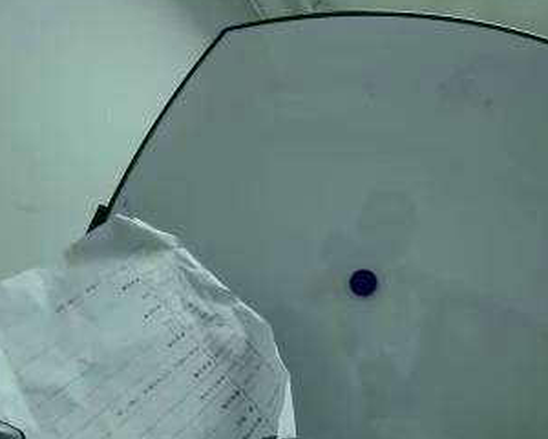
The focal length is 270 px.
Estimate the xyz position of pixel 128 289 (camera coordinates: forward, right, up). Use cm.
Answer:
(19.3, -11.2, -4.9)

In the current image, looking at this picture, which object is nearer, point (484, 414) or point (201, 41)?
point (484, 414)

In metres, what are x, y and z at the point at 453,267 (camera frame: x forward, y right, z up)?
(0.284, 0.209, -0.047)

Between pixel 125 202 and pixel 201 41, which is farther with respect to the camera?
pixel 201 41

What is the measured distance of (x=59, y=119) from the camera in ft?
4.120

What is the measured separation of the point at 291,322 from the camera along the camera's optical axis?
1.054ft

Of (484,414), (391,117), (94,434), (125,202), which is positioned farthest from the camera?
(125,202)

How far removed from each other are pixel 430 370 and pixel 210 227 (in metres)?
0.363

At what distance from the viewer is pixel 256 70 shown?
57.8cm

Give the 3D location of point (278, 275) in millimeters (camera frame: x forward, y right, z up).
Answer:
(357, 6, -72)

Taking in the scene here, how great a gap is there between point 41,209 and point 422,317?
5.623 ft

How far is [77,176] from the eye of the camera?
4.538ft

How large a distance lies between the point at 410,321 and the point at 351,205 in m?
0.164

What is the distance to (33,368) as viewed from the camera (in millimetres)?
139

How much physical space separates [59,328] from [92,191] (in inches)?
62.33

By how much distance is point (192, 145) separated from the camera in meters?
0.545

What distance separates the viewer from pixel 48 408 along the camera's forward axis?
0.409ft

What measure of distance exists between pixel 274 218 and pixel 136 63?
1.654 metres

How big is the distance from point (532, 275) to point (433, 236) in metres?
0.128

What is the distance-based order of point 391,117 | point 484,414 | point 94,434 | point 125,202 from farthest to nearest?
point 125,202 → point 391,117 → point 484,414 → point 94,434

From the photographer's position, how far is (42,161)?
4.028 feet

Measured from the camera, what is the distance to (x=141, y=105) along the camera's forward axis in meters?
1.599
